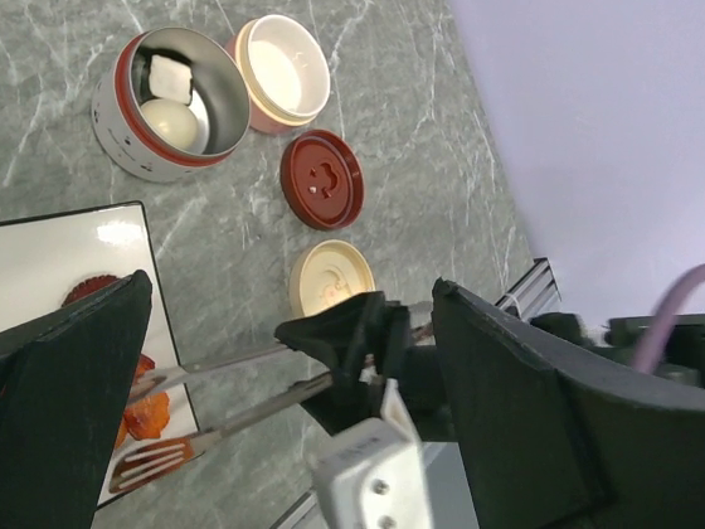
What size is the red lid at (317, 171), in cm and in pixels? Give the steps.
Actual size ~ 11.6 cm
Endpoints: (300, 136), (345, 226)
Apparent size = sqrt((345 - 300)**2 + (226 - 136)**2) = 101 px
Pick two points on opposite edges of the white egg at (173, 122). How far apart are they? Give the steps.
Actual size ~ 4.7 cm
Endpoints: (151, 100), (193, 142)
Apparent size = sqrt((193 - 151)**2 + (142 - 100)**2) = 59 px
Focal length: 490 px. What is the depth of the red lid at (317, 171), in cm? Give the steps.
Depth = focal length * actual size / apparent size = 490 * 11.6 / 101 = 56.3 cm
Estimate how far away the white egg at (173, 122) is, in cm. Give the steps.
Depth = focal length * actual size / apparent size = 490 * 4.7 / 59 = 39.0 cm
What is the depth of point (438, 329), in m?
0.141
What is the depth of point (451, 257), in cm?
74.4
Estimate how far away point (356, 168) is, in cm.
60.5
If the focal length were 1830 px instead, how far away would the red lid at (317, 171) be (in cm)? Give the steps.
Depth = focal length * actual size / apparent size = 1830 * 11.6 / 101 = 210.2 cm
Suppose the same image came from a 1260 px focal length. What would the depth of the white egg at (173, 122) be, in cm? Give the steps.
Depth = focal length * actual size / apparent size = 1260 * 4.7 / 59 = 100.4 cm
